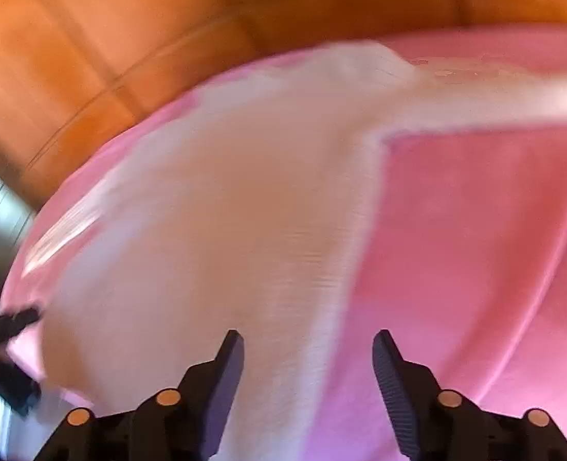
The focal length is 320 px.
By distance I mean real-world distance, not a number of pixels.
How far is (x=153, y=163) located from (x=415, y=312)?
0.450m

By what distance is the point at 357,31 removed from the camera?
1.662ft

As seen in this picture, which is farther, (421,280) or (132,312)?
(132,312)

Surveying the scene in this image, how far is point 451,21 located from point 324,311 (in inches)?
22.17

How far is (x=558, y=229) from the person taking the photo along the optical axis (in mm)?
175

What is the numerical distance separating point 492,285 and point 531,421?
15.0cm

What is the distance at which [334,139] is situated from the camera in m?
0.313

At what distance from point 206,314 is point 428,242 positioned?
0.191 m

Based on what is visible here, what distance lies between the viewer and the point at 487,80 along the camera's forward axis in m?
0.282

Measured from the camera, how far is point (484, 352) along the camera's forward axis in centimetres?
16.3

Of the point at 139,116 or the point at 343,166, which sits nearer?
the point at 343,166

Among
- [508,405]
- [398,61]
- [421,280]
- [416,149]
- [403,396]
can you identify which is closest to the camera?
[403,396]

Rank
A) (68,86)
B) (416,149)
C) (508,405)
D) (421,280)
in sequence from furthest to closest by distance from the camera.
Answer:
1. (68,86)
2. (416,149)
3. (421,280)
4. (508,405)

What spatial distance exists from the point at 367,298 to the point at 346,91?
256 mm

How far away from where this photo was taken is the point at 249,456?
170 millimetres

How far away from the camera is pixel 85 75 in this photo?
0.678 metres

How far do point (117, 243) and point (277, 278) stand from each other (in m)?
0.272

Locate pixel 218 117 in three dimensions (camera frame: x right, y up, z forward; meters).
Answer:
(-0.101, 0.173, 0.458)

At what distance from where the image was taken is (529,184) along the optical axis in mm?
204

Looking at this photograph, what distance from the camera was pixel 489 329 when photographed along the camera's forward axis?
0.551ft

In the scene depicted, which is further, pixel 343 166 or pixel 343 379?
pixel 343 166

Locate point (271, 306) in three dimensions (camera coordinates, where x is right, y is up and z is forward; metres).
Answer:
(-0.009, -0.057, 0.233)

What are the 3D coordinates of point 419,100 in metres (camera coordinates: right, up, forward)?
(0.139, 0.140, 0.291)
